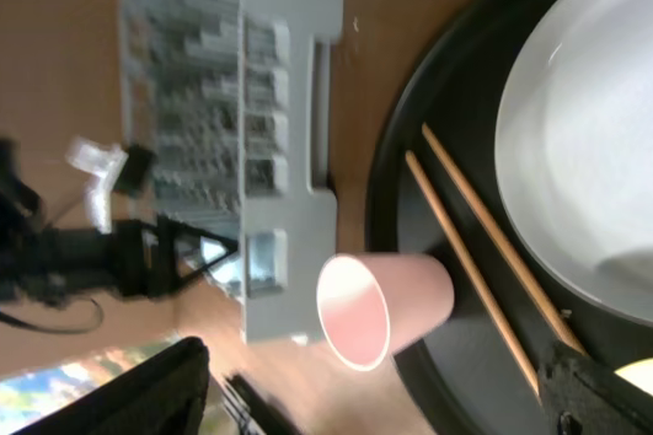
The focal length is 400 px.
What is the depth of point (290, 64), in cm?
36.7
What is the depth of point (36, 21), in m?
0.683
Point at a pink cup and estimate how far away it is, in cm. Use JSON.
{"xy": [384, 291], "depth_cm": 25.4}
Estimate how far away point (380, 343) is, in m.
0.282
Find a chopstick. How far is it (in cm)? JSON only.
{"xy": [562, 331], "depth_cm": 24.8}
